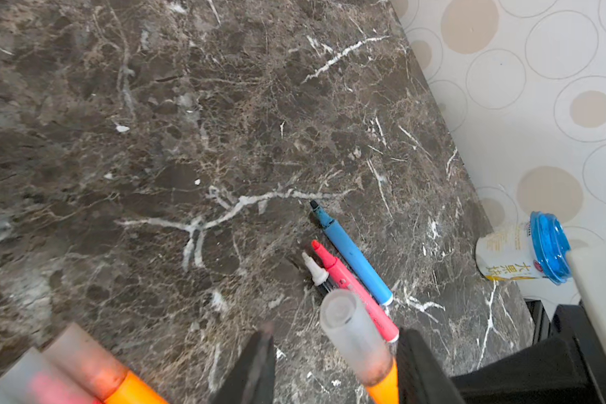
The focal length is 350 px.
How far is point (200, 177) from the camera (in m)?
0.250
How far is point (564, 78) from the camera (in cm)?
59.3
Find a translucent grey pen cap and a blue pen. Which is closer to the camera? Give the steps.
Translucent grey pen cap: pixel (345, 321), depth ≈ 11.5 cm
Blue pen: pixel (338, 236), depth ≈ 31.6 cm
Comparison: 11.5 < 31.6
Closer: translucent grey pen cap
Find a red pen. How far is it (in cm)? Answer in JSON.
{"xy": [345, 279], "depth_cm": 30.2}
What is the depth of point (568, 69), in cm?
58.8
